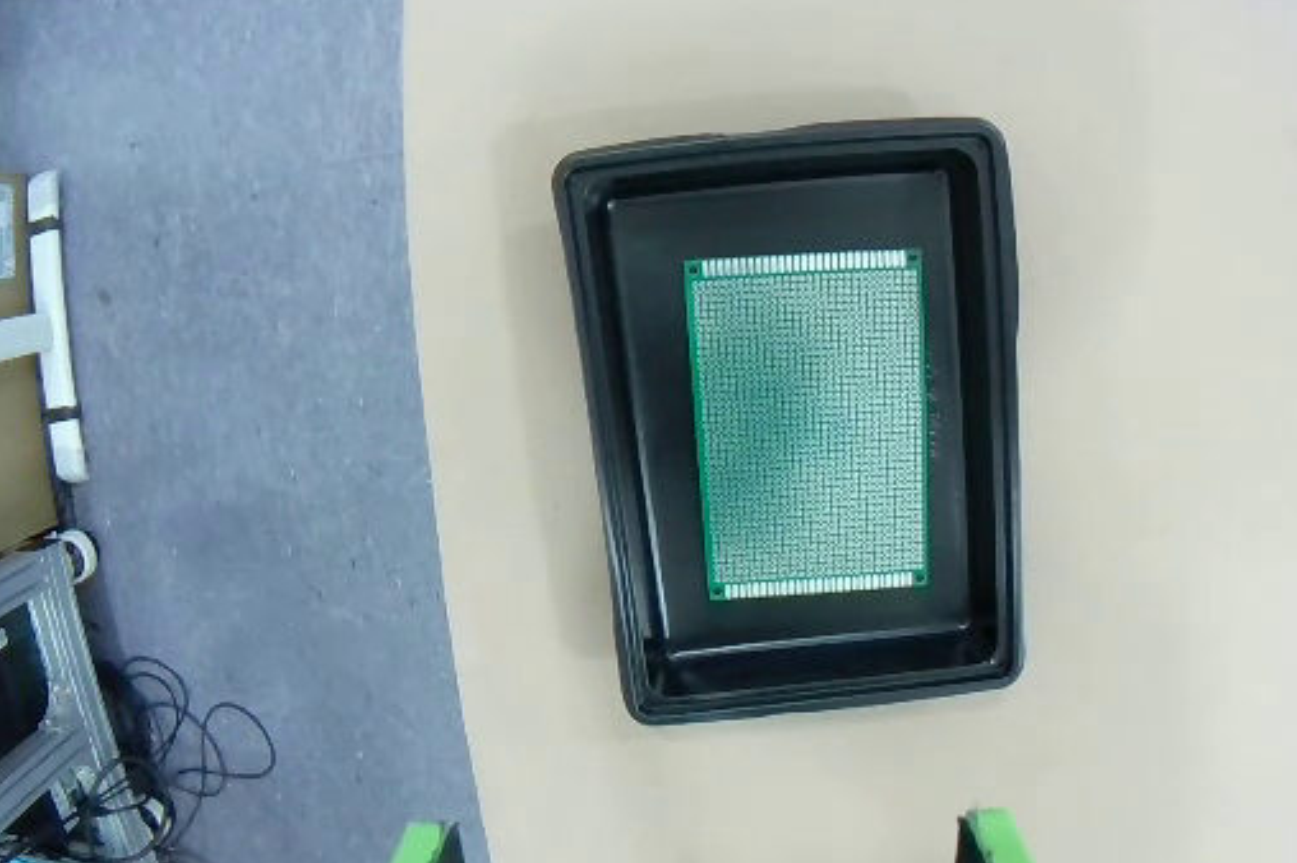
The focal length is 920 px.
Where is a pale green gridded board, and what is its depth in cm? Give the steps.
Position in the image: (813, 430)
Edge pixels: (802, 253), (821, 592)
Size in pixels = √((821 − 802)² + (592 − 253)²) = 340 px
Real size ≈ 11.9 cm
Depth = focal length × real size ÷ size in pixels = 920 × 11.9 ÷ 340 = 32.2 cm
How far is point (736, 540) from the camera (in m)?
0.324
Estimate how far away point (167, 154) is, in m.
1.072
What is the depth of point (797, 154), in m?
0.261
